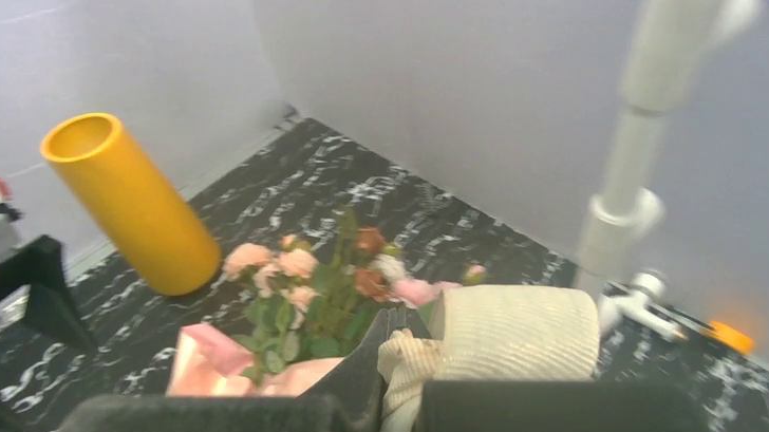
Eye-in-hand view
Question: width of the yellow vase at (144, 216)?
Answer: My estimate is 0.100 m.

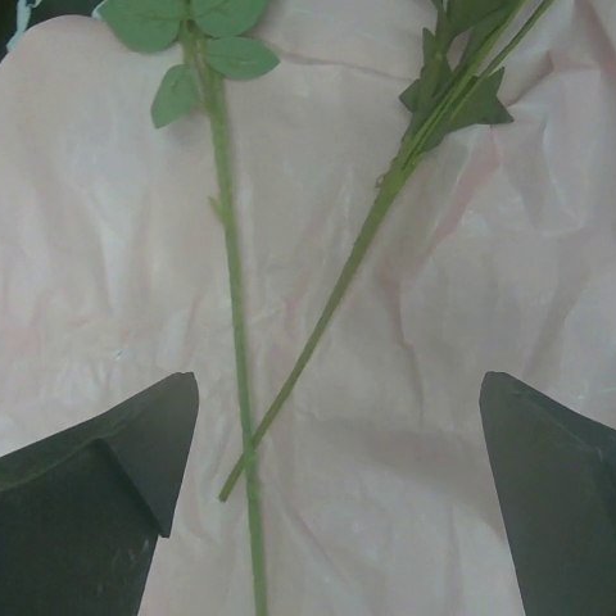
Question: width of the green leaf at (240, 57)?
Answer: My estimate is 0.018 m.

